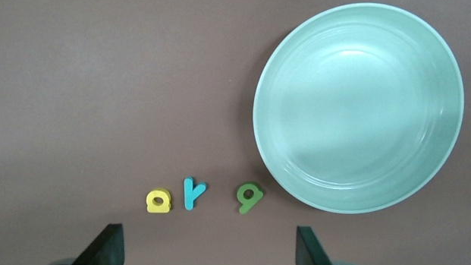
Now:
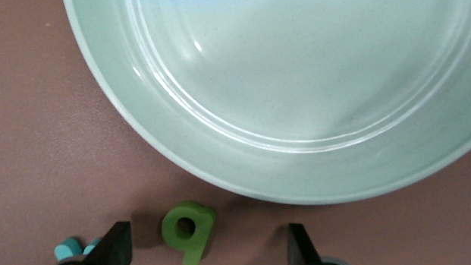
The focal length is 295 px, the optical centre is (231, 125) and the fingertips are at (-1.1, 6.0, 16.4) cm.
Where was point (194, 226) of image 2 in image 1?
[252, 195]
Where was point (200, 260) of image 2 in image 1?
[248, 211]
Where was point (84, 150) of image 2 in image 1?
[218, 129]
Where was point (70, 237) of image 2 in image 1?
[191, 176]
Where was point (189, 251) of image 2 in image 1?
[245, 205]
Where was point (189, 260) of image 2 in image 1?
[243, 209]
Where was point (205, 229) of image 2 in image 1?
[256, 198]
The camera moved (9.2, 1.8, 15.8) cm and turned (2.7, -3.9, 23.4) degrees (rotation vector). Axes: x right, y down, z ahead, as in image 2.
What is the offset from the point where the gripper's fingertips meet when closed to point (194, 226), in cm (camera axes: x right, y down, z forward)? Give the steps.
Same point in image 1: (252, 195)
Lens distortion: small
With the camera's turn undone = (252, 195) rotated by (-2.7, 3.9, -23.4) degrees = (302, 192)
Parallax in x = 302 - 194 = 108 px
Pixels from centre = 302 - 231 = 71 px
Depth = (focal length * move right - pixels from centre * move ahead) / parallax = (295 * 9.2 - 71 * 15.8) / 108 = (2714 - 1121.8) / 108 = 1592.2 / 108 = 14.7 cm
Right of the camera = (x - centre x) * depth / focal length = (194 - 231) * 14.7 / 295 = -1.8 cm
Down from the camera = (y - centre y) * depth / focal length = (226 - 125) * 14.7 / 295 = 5.0 cm
From the fingertips = (right, down, depth) - fingertips = (-1.8, 5.0, 14.7) - (-1.1, 6.0, 16.4) = (-0.7, -1.0, -1.7) cm
Between the fingers? maybe
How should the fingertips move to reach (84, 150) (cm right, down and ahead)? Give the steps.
Same point in image 1: (218, 129)
Lens distortion: small
With the camera's turn undone = (218, 129) rotated by (-2.7, 3.9, -23.4) degrees = (243, 143)
Parallax in x = 243 - 84 = 159 px
Pixels from centre = 243 - 231 = 12 px
Depth = (focal length * move right - pixels from centre * move ahead) / parallax = (295 * 9.2 - 12 * 15.8) / 159 = (2714 - 189.6) / 159 = 2524.4 / 159 = 15.9 cm
Right of the camera = (x - centre x) * depth / focal length = (84 - 231) * 15.9 / 295 = -7.9 cm
Down from the camera = (y - centre y) * depth / focal length = (150 - 125) * 15.9 / 295 = 1.3 cm
From the fingertips = (right, down, depth) - fingertips = (-7.9, 1.3, 15.9) - (-1.1, 6.0, 16.4) = (-6.8, -4.7, -0.5) cm
Between the fingers? no
